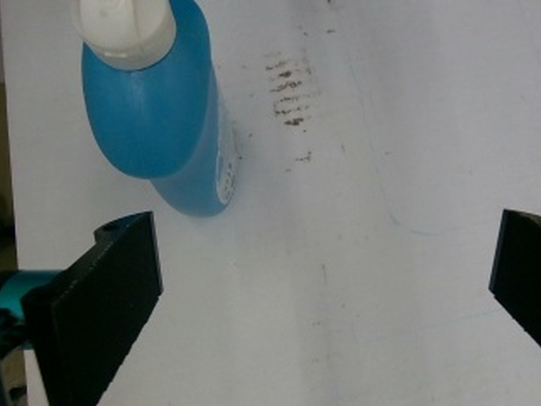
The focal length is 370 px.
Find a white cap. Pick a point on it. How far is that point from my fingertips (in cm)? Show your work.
Where the fingertips would meet: pixel (314, 224), depth ≈ 11.2 cm
White cap: pixel (125, 27), depth ≈ 12.2 cm
Forward = object depth - fingertip depth = 12.2 - 11.2 = 1.0 cm
Right of the fingertips ≈ -6.2 cm
Down from the fingertips ≈ -6.5 cm
Straight-line distance = sqrt(forward^2 + right^2 + down^2) = sqrt(1.0^2 + (-6.2)^2 + (-6.5)^2) = 9.0 cm
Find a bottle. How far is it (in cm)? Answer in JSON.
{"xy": [159, 124], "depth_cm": 14.8}
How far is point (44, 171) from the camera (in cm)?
29.9
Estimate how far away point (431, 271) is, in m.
0.30
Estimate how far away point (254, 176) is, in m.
0.31
